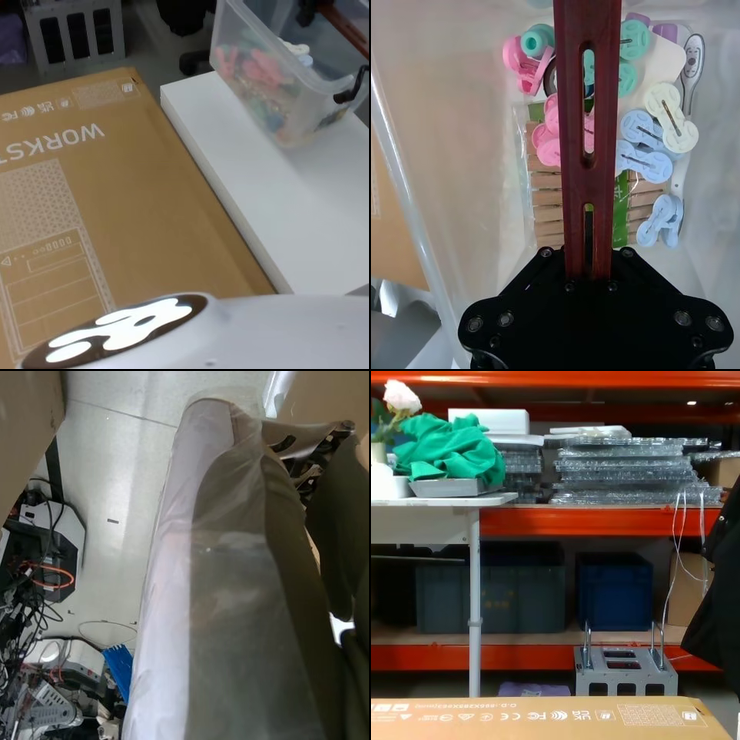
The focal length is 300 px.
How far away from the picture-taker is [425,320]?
597 mm

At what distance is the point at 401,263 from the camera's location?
554 mm

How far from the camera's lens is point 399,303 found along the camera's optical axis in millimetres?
764

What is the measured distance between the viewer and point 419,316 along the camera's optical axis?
0.598m

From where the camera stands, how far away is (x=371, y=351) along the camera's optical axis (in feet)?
1.803

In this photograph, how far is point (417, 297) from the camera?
751 millimetres

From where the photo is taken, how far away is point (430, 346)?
57.1 centimetres

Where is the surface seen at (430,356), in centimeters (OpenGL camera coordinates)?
(-23.8, -32.8, -57.5)

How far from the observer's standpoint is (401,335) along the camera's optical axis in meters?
0.562

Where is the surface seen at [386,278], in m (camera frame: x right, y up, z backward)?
(-0.322, -0.179, -0.576)

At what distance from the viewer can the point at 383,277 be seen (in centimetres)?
57.7

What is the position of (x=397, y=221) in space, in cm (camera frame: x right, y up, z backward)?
(-27.4, -6.5, -52.6)
